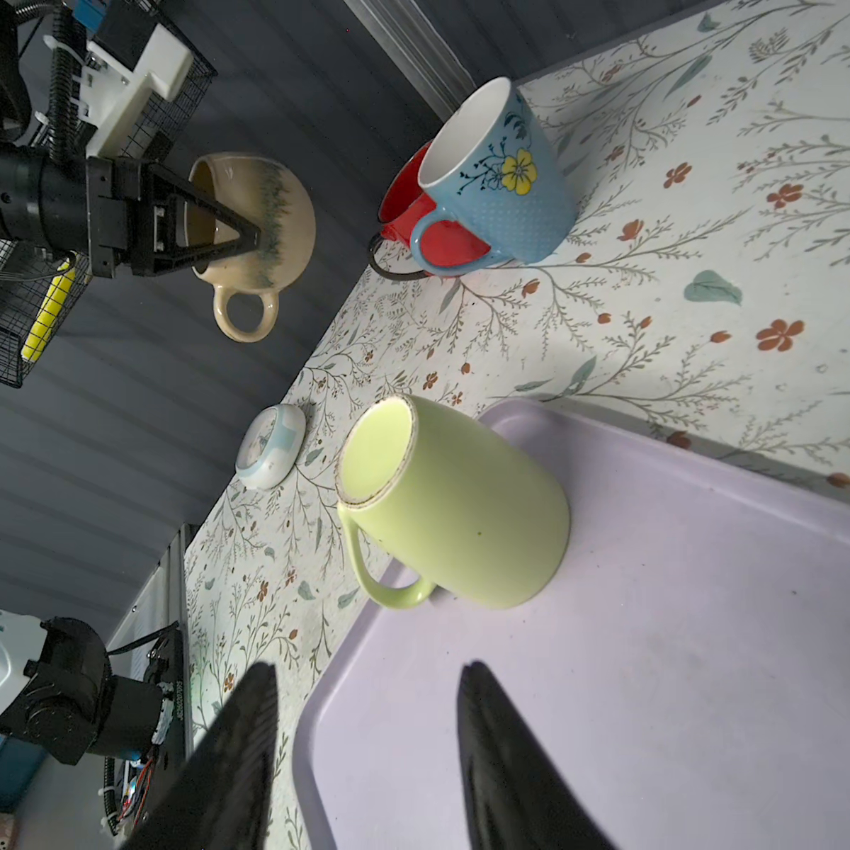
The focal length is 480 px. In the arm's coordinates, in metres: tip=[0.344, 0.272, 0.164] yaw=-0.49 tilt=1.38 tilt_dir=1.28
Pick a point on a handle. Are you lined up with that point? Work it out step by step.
Handle: at (394, 597)
Where the gripper would land, going straight down: (672, 806)
Error right in the image: about -0.106 m
Error up in the image: about 0.105 m
Image right, in the arm's axes = (cos(yaw), sin(yaw)) = (cos(-0.49), sin(-0.49)) = (0.882, -0.471)
Image up, in the arm's axes = (-sin(yaw), cos(yaw)) = (0.471, 0.882)
Move = error right * image right + error up * image up = -0.106 * (0.882, -0.471) + 0.105 * (0.471, 0.882) = (-0.044, 0.143) m
Goal = tip + move = (0.344, 0.272) + (-0.044, 0.143) = (0.300, 0.415) m
Length of the move = sqrt((-0.044)^2 + 0.143^2) = 0.150 m
Lined up (within 0.02 m)? 0.150 >= 0.02, so no
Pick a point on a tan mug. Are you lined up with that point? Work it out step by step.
Tan mug: at (248, 181)
Where the gripper would land, going straight down: (672, 806)
Error right in the image: about -0.070 m
Error up in the image: about 0.332 m
Image right, in the arm's axes = (cos(yaw), sin(yaw)) = (cos(-0.49), sin(-0.49)) = (0.882, -0.471)
Image up, in the arm's axes = (-sin(yaw), cos(yaw)) = (0.471, 0.882)
Move = error right * image right + error up * image up = -0.070 * (0.882, -0.471) + 0.332 * (0.471, 0.882) = (0.095, 0.326) m
Goal = tip + move = (0.344, 0.272) + (0.095, 0.326) = (0.439, 0.598) m
Length of the move = sqrt(0.095^2 + 0.326^2) = 0.340 m
Lined up (within 0.02 m)? 0.340 >= 0.02, so no
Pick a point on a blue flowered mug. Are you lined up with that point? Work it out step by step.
Blue flowered mug: at (489, 175)
Where the gripper would land, going straight down: (672, 806)
Error right in the image: about 0.058 m (measured in the arm's xy plane; from this camera angle, the point appears left of the landing spot)
Error up in the image: about 0.294 m
Image right, in the arm's axes = (cos(yaw), sin(yaw)) = (cos(-0.49), sin(-0.49)) = (0.882, -0.471)
Image up, in the arm's axes = (-sin(yaw), cos(yaw)) = (0.471, 0.882)
Move = error right * image right + error up * image up = 0.058 * (0.882, -0.471) + 0.294 * (0.471, 0.882) = (0.190, 0.232) m
Goal = tip + move = (0.344, 0.272) + (0.190, 0.232) = (0.534, 0.504) m
Length of the move = sqrt(0.190^2 + 0.232^2) = 0.300 m
Lined up (within 0.02 m)? 0.300 >= 0.02, so no
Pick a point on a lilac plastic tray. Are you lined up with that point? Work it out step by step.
Lilac plastic tray: at (777, 671)
Where the gripper would land, going straight down: (672, 806)
Error right in the image: about 0.050 m
Error up in the image: about 0.028 m
Image right, in the arm's axes = (cos(yaw), sin(yaw)) = (cos(-0.49), sin(-0.49)) = (0.882, -0.471)
Image up, in the arm's axes = (-sin(yaw), cos(yaw)) = (0.471, 0.882)
Move = error right * image right + error up * image up = 0.050 * (0.882, -0.471) + 0.028 * (0.471, 0.882) = (0.057, 0.001) m
Goal = tip + move = (0.344, 0.272) + (0.057, 0.001) = (0.401, 0.273) m
Length of the move = sqrt(0.057^2 + 0.001^2) = 0.057 m
Lined up (within 0.02 m)? 0.057 >= 0.02, so no
